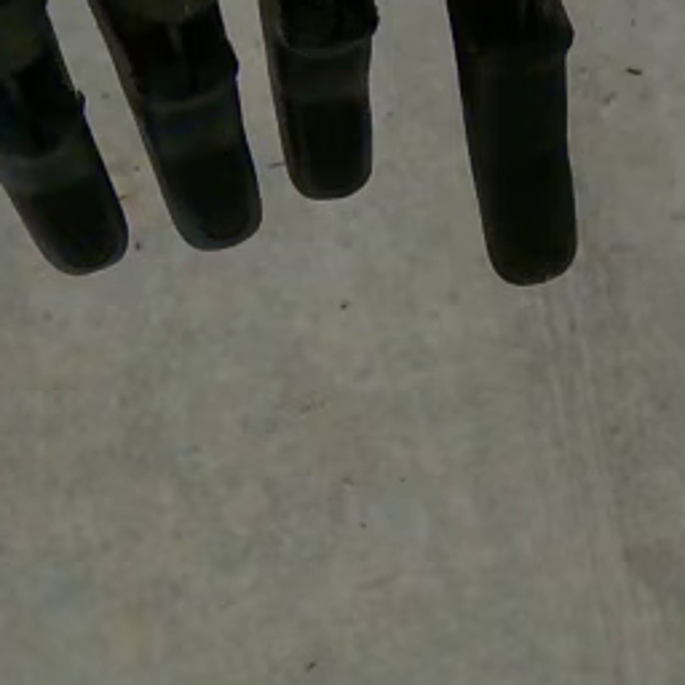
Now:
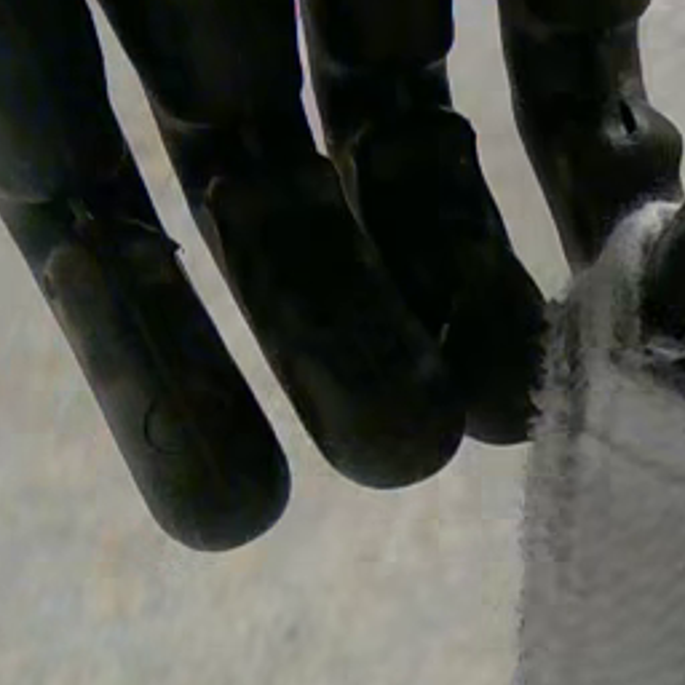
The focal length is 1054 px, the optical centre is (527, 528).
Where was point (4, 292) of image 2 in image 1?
out of view
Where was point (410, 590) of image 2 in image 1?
[429, 612]
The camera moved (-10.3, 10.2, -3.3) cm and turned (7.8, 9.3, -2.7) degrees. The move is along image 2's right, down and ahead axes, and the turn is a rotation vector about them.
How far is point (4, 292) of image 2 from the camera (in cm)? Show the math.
In image 1: out of view, so can't triangulate
Depth ≈ 59.1 cm
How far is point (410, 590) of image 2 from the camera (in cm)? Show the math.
In image 1: (429, 612)
Lens distortion: small
With the camera's turn undone = (429, 612) rotated by (-7.8, -9.3, 2.7) degrees = (241, 755)
Disparity in x = 241 − 410 = -169 px
Pixels from centre = 241 − 527 = -286 px
Depth = (focal length × move right − pixels from centre × move ahead) / disparity = (1054 × (-10.3) − (-286) × (-3.3)) / (-169) = (-10856.2 − 943.8) / (-169) = -11800 / (-169) = 69.8 cm
